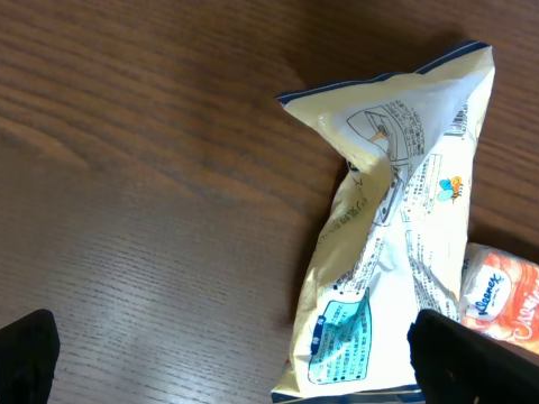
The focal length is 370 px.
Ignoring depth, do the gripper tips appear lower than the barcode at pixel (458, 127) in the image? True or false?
True.

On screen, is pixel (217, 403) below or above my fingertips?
In the image, pixel (217, 403) is below the fingertips.

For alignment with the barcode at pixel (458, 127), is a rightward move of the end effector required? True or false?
true

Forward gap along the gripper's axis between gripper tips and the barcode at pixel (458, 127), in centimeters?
Estimated 12.6 cm.

